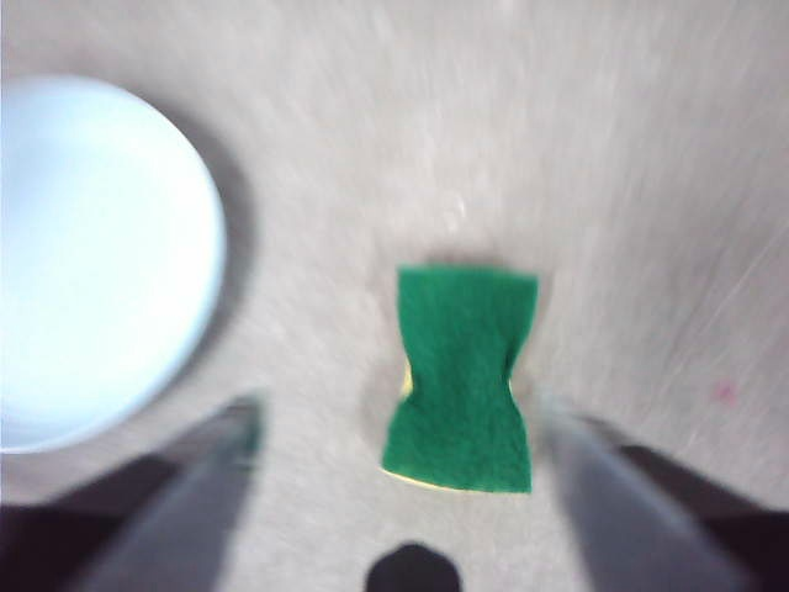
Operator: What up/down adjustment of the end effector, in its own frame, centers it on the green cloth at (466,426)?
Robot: 7.2 cm down.
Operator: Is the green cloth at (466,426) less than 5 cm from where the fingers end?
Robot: No.
